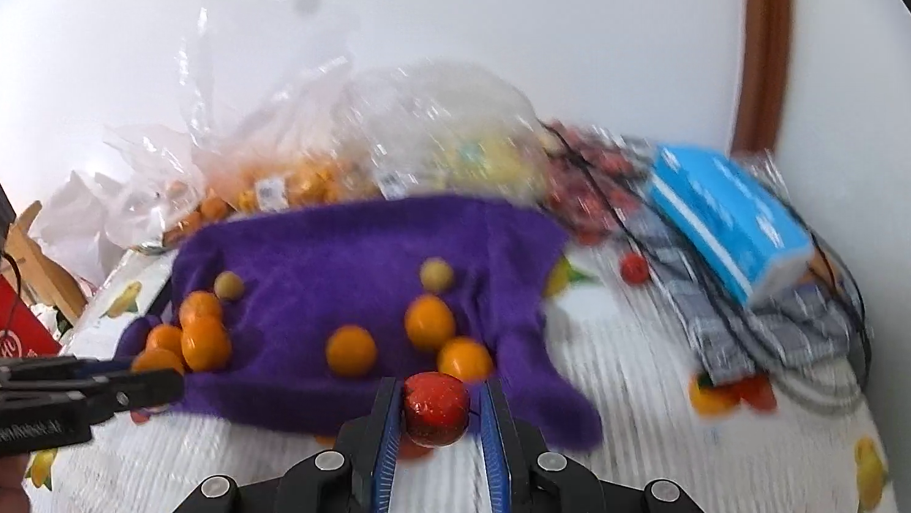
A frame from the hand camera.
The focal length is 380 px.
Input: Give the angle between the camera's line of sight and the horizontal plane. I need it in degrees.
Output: 40°
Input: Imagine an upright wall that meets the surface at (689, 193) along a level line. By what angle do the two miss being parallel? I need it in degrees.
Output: 5°
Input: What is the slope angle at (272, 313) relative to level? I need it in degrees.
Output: 1°
